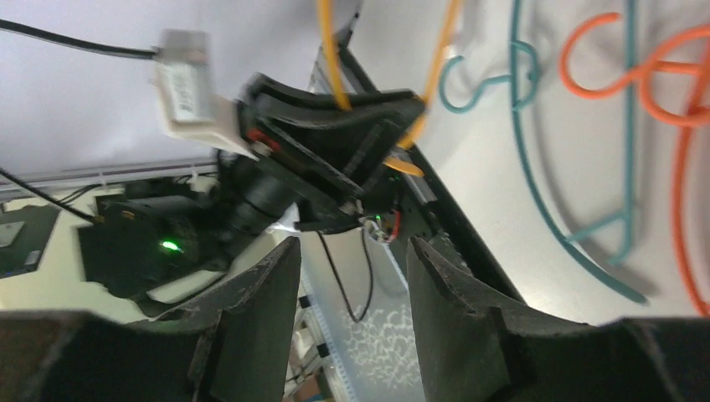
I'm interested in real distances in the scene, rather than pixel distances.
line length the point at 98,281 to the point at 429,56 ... 15.7 in.
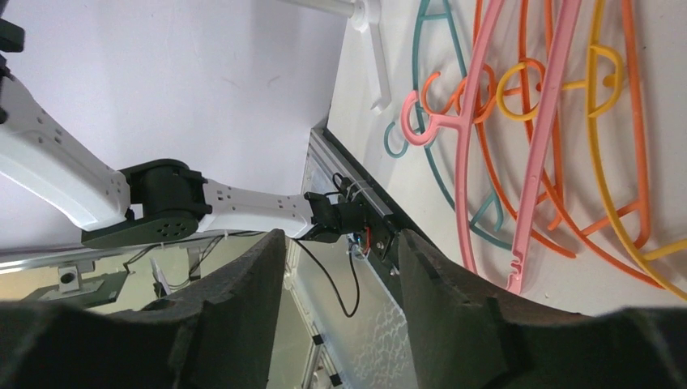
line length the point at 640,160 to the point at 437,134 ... 10.0 in.
